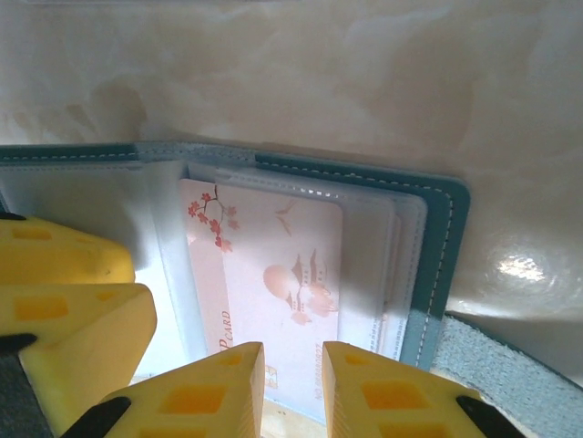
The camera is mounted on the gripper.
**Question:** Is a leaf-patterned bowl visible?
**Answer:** No.

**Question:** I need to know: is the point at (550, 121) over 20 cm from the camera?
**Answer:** No.

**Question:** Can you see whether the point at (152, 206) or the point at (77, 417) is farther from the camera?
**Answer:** I'd go with the point at (152, 206).

